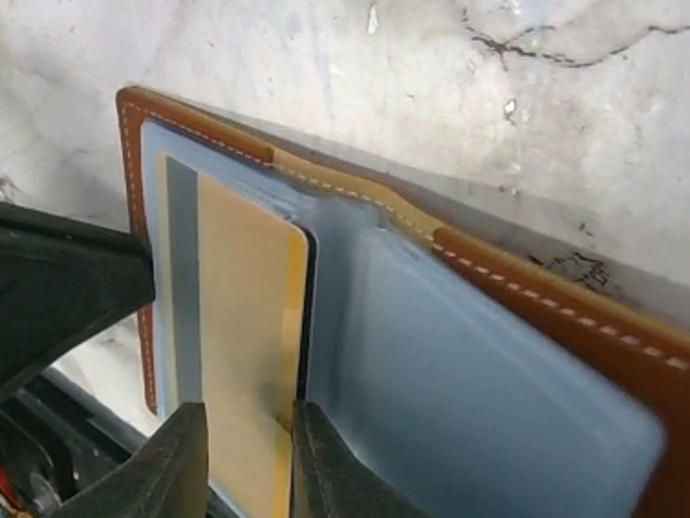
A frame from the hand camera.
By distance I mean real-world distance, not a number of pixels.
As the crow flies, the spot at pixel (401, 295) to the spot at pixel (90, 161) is 0.116 metres.
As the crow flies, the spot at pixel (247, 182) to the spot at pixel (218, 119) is 0.023 metres.
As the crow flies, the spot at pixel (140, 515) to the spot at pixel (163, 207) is 0.099 metres.
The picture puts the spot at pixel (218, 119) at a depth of 0.161 metres.
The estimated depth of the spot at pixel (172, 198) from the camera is 0.164 metres.
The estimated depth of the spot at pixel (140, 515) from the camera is 0.082 metres.
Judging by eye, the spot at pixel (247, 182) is 0.146 metres from the camera.
